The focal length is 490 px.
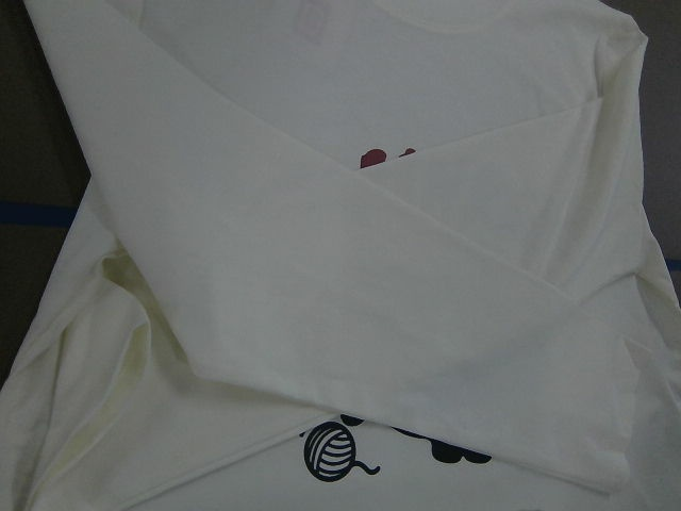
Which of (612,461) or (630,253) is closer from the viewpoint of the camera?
(612,461)

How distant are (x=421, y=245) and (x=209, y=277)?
0.138m

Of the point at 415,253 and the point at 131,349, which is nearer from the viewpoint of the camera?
the point at 131,349

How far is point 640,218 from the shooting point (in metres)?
0.421

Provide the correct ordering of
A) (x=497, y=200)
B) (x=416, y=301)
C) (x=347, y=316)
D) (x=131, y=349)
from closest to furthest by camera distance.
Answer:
(x=131, y=349)
(x=347, y=316)
(x=416, y=301)
(x=497, y=200)

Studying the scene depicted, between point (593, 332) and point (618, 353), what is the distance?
0.033 m

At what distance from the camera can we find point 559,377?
35.7cm

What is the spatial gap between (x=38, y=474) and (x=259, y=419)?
10.2 centimetres

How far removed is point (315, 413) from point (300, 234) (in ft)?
0.334

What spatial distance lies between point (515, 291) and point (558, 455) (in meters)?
0.119

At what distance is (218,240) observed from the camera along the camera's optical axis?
267 millimetres

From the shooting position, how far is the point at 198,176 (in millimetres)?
267

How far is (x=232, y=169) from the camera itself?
276 mm

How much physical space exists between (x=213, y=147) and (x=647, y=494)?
1.344 ft

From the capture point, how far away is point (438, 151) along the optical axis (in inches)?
13.38

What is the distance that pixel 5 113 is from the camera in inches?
9.09

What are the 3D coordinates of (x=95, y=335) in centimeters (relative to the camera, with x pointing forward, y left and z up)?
(23.5, 11.7, -3.7)

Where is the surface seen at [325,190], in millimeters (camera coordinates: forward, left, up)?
(298, 10, 41)

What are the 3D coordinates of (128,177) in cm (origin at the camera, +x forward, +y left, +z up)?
(25.1, 10.8, 4.1)

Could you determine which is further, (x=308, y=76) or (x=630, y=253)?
(x=630, y=253)

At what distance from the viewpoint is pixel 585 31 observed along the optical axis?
1.389ft

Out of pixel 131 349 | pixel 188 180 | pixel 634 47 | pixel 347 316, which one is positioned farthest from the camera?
pixel 634 47

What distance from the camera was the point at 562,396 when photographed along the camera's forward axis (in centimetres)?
35.6
